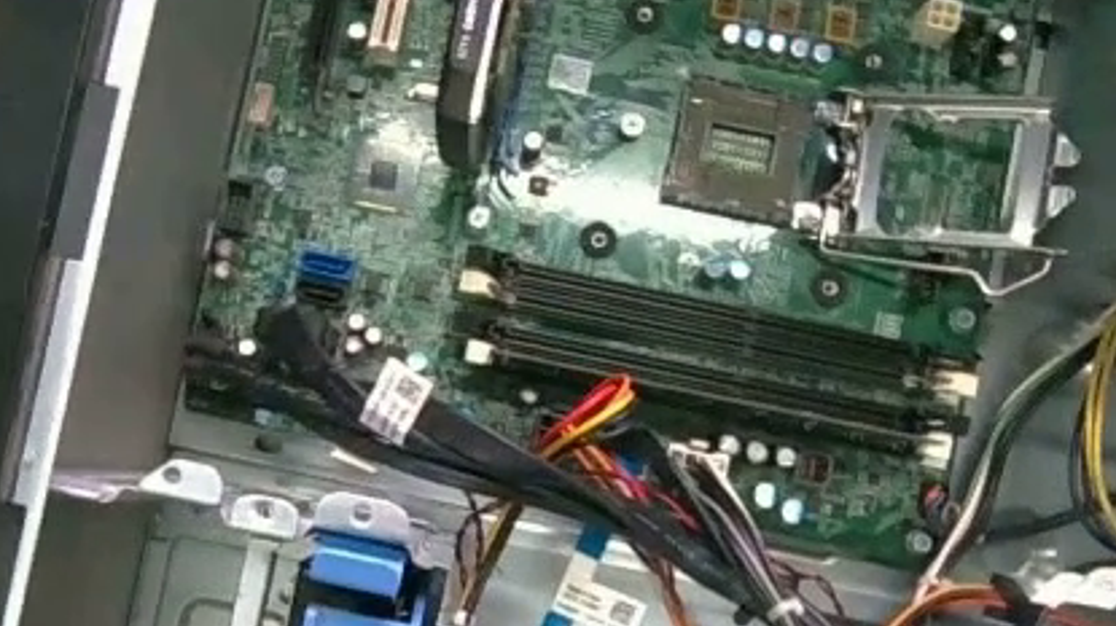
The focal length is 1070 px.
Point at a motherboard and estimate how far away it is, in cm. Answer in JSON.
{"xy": [644, 81], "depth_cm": 34.1}
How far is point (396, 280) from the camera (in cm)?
33.9
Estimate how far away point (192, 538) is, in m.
0.351
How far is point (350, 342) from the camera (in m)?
0.327
